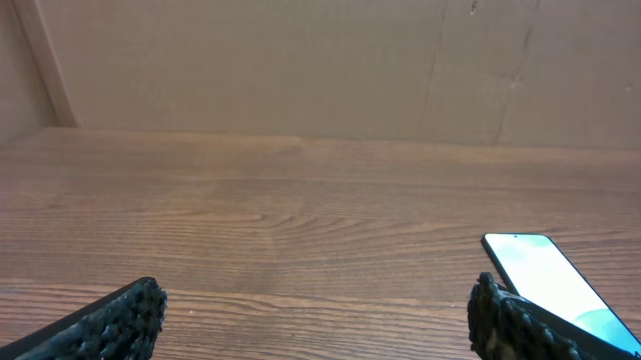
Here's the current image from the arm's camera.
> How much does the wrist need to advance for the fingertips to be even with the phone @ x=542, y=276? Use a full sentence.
Moving straight along its axis, the tool tip reaches the level of the phone @ x=542, y=276 after 17.3 centimeters.
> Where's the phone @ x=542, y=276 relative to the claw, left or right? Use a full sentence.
With respect to the fingers, the phone @ x=542, y=276 is located on the right.
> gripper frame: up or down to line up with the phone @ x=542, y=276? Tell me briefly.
It's down in the gripper's frame.
